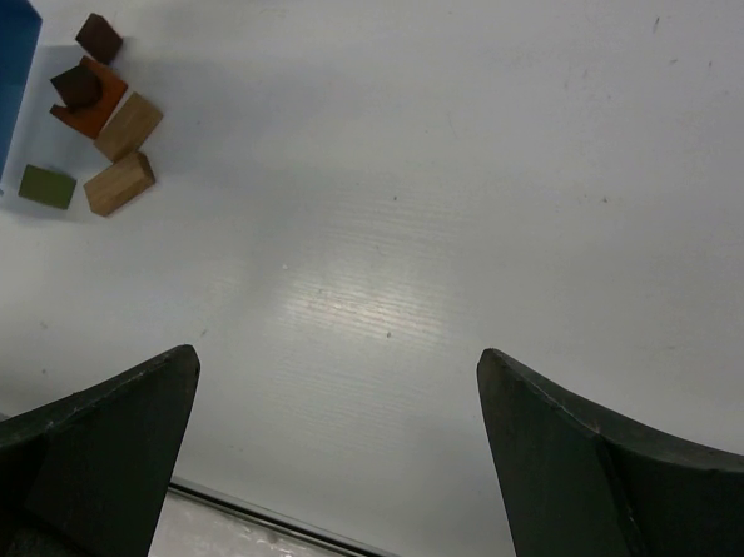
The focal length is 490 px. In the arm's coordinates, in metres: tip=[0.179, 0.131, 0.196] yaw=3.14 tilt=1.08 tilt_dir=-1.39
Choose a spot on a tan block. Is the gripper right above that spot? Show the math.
Tan block: at (118, 183)
Spot straight below the gripper: (438, 374)
Error right in the image ≈ -0.259 m
Error up in the image ≈ 0.160 m
Image right, in the arm's axes = (cos(yaw), sin(yaw)) = (cos(3.14), sin(3.14)) = (-1.000, 0.002)
Image up, in the arm's axes = (-sin(yaw), cos(yaw)) = (-0.002, -1.000)
Move = error right × image right + error up × image up = -0.259 × (-1.000, 0.002) + 0.160 × (-0.002, -1.000) = (0.259, -0.161) m
Target = tip + move = (0.179, 0.131) + (0.259, -0.161) = (0.438, -0.030) m
Distance to move = √(0.259² + (-0.161)²) = 0.305 m
Lined up (within 0.02 m)? 0.305 ≥ 0.02, so no
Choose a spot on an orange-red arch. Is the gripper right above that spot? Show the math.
Orange-red arch: at (95, 117)
Spot straight below the gripper: (438, 374)
Error right in the image ≈ -0.292 m
Error up in the image ≈ 0.228 m
Image right, in the arm's axes = (cos(yaw), sin(yaw)) = (cos(3.14), sin(3.14)) = (-1.000, 0.002)
Image up, in the arm's axes = (-sin(yaw), cos(yaw)) = (-0.002, -1.000)
Move = error right × image right + error up × image up = -0.292 × (-1.000, 0.002) + 0.228 × (-0.002, -1.000) = (0.292, -0.229) m
Target = tip + move = (0.179, 0.131) + (0.292, -0.229) = (0.471, -0.098) m
Distance to move = √(0.292² + (-0.229)²) = 0.371 m
Lined up (within 0.02 m)? 0.371 ≥ 0.02, so no
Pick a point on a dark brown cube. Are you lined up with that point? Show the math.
Dark brown cube: at (99, 38)
Spot straight below the gripper: (438, 374)
Error right in the image ≈ -0.283 m
Error up in the image ≈ 0.295 m
Image right, in the arm's axes = (cos(yaw), sin(yaw)) = (cos(3.14), sin(3.14)) = (-1.000, 0.002)
Image up, in the arm's axes = (-sin(yaw), cos(yaw)) = (-0.002, -1.000)
Move = error right × image right + error up × image up = -0.283 × (-1.000, 0.002) + 0.295 × (-0.002, -1.000) = (0.282, -0.296) m
Target = tip + move = (0.179, 0.131) + (0.282, -0.296) = (0.461, -0.165) m
Distance to move = √(0.282² + (-0.296)²) = 0.409 m
Lined up (within 0.02 m)? 0.409 ≥ 0.02, so no
